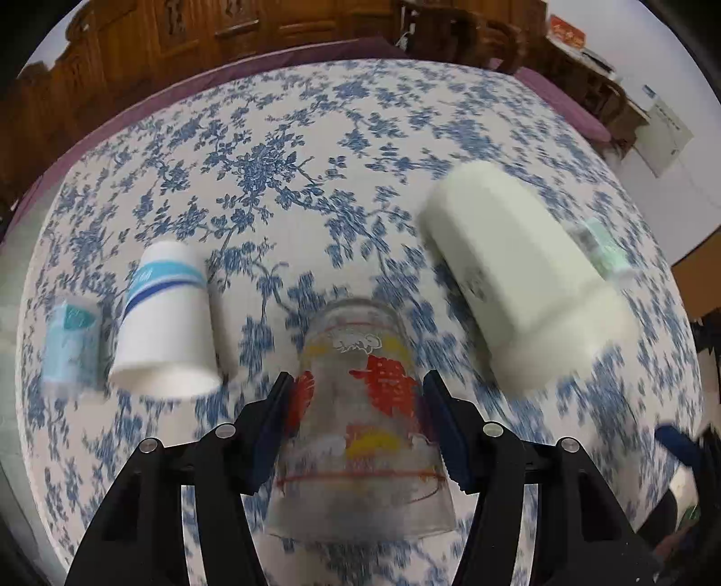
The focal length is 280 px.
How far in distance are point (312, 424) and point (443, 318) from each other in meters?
0.123

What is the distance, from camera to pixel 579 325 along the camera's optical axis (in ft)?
0.307

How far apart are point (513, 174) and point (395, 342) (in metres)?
0.254

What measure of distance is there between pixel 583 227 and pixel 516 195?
0.366ft

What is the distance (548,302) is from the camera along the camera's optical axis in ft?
0.346

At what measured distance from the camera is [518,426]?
6.08 inches

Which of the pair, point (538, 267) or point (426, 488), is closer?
point (426, 488)

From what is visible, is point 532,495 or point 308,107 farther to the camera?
point 308,107

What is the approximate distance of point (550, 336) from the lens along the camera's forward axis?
101mm

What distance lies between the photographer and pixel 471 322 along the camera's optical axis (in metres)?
0.180

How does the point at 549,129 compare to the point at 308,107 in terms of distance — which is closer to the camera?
the point at 308,107

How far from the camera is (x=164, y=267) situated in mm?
132

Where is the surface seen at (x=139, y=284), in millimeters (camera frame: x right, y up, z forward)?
(-127, 13, 122)

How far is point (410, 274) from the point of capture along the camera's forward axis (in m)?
0.192

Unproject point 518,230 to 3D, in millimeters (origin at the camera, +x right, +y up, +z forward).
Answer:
(82, 39, 122)

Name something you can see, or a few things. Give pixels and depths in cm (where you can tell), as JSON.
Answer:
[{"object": "small blue packet", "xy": [72, 342]}, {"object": "white paper cup", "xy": [166, 324], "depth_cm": 11.4}, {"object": "large cream tumbler", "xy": [518, 280], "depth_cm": 11.8}, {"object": "clear glass cup", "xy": [360, 405]}]

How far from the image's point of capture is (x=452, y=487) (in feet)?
0.461

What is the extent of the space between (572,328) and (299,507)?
0.125m
